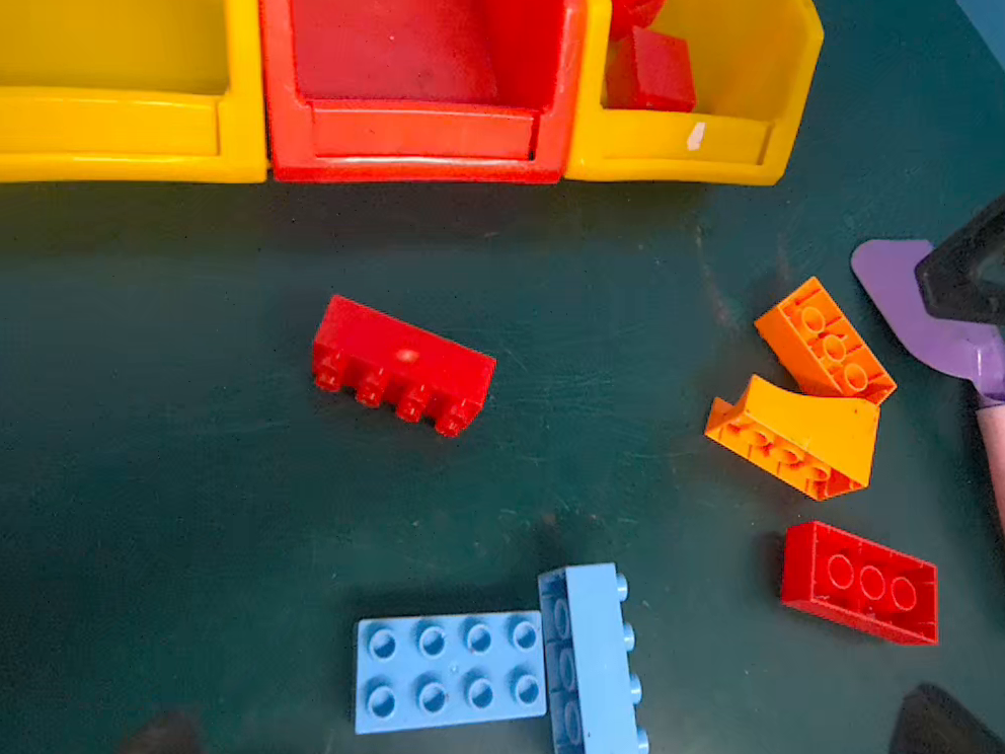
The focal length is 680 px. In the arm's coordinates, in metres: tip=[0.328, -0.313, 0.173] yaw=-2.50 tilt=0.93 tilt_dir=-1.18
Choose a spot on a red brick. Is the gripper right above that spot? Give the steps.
Red brick: at (403, 363)
Where the gripper would land: (383, 703)
Error right in the image ≈ -0.003 m
Error up in the image ≈ 0.102 m
Image right, in the arm's axes = (cos(yaw), sin(yaw)) = (cos(-2.50), sin(-2.50)) = (-0.801, -0.598)
Image up, in the arm's axes = (-sin(yaw), cos(yaw)) = (0.598, -0.801)
Move = error right × image right + error up × image up = -0.003 × (-0.801, -0.598) + 0.102 × (0.598, -0.801) = (0.063, -0.080) m
New position = tip + move = (0.328, -0.313) + (0.063, -0.080) = (0.391, -0.393) m
Distance to move = √(0.063² + (-0.080)²) = 0.102 m
Lined up (within 0.02 m)? 0.102 ≥ 0.02, so no
